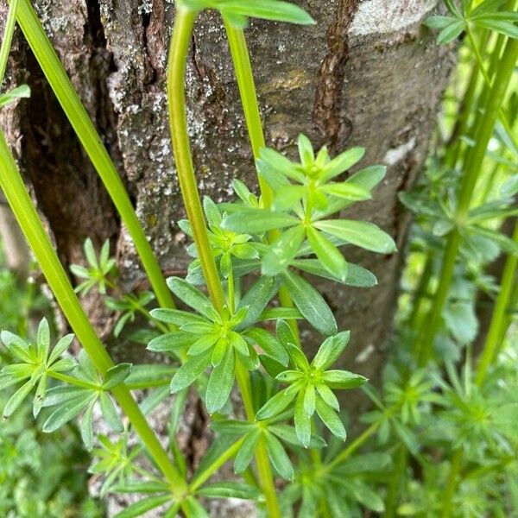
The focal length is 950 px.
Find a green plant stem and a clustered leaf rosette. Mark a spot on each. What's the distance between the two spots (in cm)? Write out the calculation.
Green plant stem: at (198, 219), depth ≈ 28.3 cm
Clustered leaf rosette: at (312, 209), depth ≈ 27.5 cm
Gap across the image ≈ 3.4 cm
Depth gap = 28.3 − 27.5 = 0.8 cm
Total distance = √(gap across the image² + depth gap²) = √(3.4² + 0.8²) = 3.5 cm
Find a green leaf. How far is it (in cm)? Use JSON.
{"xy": [351, 277], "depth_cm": 30.4}
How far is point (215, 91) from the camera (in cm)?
33.5
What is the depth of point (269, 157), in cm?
26.5
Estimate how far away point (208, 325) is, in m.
0.31
